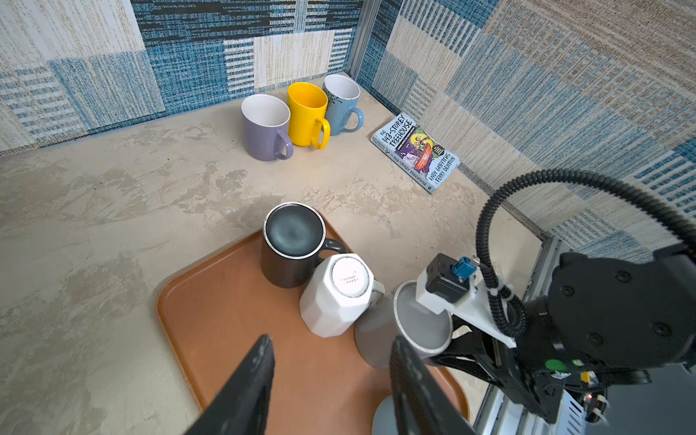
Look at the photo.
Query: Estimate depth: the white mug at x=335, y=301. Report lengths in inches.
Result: 10.5 in
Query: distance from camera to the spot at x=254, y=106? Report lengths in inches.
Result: 18.2 in
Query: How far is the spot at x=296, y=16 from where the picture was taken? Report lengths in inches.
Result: 22.7 in
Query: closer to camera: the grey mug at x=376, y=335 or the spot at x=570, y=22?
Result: the grey mug at x=376, y=335
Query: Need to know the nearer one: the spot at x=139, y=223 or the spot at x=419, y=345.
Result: the spot at x=419, y=345
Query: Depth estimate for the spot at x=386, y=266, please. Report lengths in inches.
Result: 17.1 in
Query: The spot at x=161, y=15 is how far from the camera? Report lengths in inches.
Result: 16.1 in
